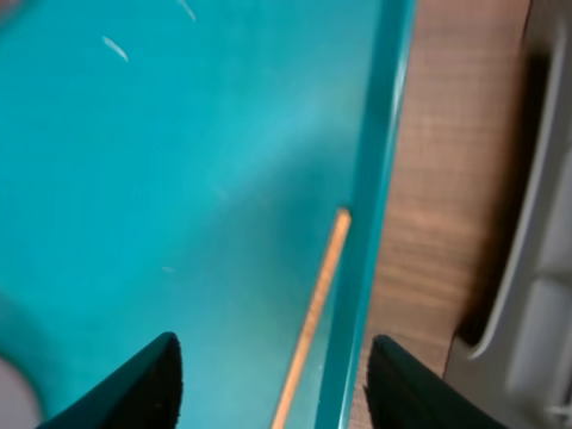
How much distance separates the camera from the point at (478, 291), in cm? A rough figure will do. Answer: approx. 21 centimeters
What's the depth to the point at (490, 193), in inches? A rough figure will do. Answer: approx. 8 inches
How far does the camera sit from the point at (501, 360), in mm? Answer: approx. 168 millimeters
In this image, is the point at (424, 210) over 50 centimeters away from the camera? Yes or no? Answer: no
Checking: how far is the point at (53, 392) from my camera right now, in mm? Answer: approx. 248 millimeters
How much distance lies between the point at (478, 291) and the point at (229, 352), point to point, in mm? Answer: approx. 145 millimeters
